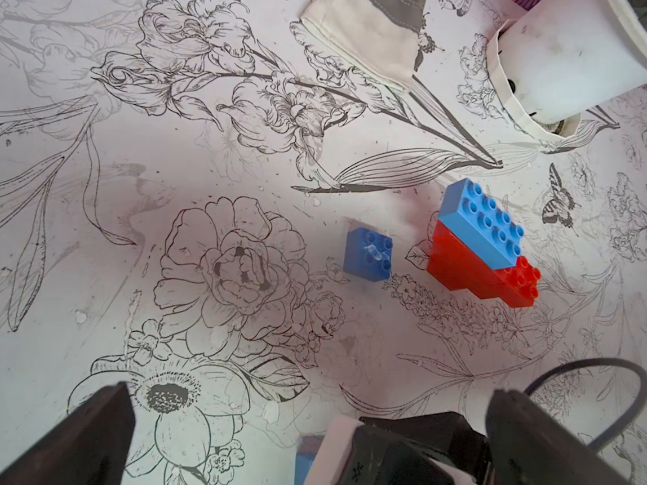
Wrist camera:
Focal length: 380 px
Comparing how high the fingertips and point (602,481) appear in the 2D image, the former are higher.
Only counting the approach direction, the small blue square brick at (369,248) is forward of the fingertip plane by 182 mm.
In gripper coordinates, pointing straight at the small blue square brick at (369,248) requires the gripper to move down.
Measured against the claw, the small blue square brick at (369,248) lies right.
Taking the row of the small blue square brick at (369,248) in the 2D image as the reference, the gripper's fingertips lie below it.
